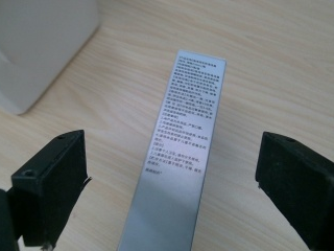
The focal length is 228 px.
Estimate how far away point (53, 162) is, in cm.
7.2
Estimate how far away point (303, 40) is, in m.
0.28
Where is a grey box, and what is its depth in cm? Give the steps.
Location: (182, 136)
Endpoints: (149, 148), (207, 165)
Size in pixels = √((207 - 149)² + (165 - 148)²) = 60 px
True size ≈ 3.4 cm
Depth = focal length · true size / size in pixels = 228 · 3.4 / 60 = 12.9 cm
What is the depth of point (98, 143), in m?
0.23
